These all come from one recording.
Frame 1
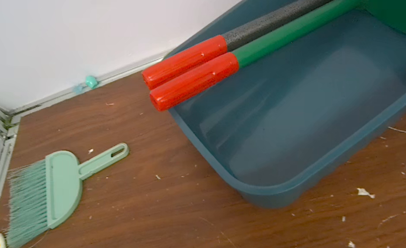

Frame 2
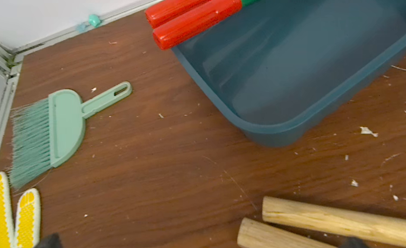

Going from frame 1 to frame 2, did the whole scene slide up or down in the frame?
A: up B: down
A
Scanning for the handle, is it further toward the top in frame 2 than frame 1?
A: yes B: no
A
